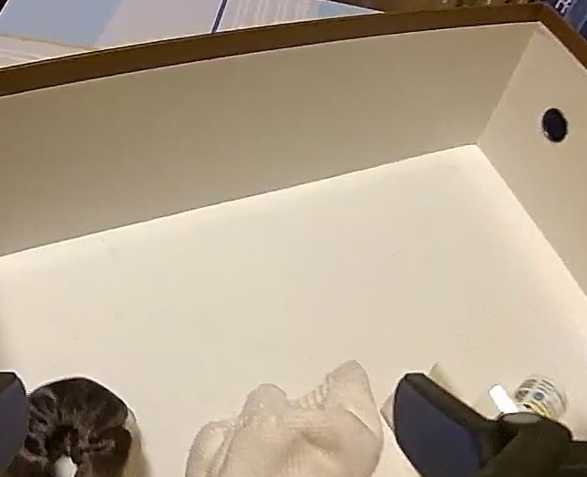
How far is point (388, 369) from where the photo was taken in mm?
329

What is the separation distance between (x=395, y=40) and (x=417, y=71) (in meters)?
0.033

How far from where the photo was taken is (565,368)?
351mm

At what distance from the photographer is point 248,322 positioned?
327mm

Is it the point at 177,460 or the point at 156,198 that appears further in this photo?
the point at 156,198

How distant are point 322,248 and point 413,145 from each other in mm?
94

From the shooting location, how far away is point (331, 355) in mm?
327

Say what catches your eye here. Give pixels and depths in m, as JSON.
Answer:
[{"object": "dark purple scrunchie", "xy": [79, 447], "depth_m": 0.240}, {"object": "open box", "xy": [520, 110], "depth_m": 0.397}, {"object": "small bottle", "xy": [535, 394], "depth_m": 0.311}]

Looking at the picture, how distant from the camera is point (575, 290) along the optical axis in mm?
386

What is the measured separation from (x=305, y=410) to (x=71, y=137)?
0.147 m

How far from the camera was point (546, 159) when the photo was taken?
1.278 ft

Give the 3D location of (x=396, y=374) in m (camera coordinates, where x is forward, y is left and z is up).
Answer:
(0.328, -0.051, -0.066)

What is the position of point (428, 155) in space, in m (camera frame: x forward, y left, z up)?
(0.424, -0.086, 0.052)

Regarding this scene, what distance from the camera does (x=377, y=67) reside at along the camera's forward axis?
1.087 ft

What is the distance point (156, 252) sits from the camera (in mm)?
339

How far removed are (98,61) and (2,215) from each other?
9.1 cm

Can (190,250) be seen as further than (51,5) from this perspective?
No

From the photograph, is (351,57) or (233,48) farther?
(351,57)
